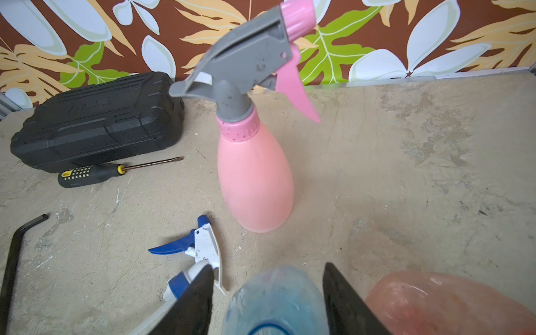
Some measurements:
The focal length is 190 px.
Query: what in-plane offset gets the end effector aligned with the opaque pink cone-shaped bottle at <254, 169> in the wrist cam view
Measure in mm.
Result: 12 millimetres to the left; 17 millimetres up.
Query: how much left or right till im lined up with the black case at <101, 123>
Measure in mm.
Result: 252 millimetres to the left.
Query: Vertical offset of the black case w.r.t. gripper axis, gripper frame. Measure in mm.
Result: 16 millimetres up.
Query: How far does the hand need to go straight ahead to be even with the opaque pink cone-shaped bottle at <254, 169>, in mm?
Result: Approximately 75 millimetres.
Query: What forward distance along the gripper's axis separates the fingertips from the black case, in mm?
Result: Approximately 216 millimetres.
